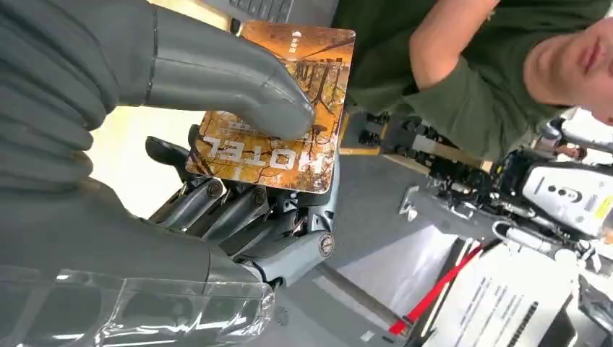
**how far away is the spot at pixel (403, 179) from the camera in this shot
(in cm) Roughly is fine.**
About 323 cm.

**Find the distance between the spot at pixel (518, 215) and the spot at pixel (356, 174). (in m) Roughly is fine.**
About 1.11 m.

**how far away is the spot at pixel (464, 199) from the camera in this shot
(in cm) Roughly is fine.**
About 185 cm.

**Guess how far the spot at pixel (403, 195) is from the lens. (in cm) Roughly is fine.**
About 340 cm.

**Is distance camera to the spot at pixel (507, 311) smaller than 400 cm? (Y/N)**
N.

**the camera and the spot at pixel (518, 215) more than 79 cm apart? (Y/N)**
Y.

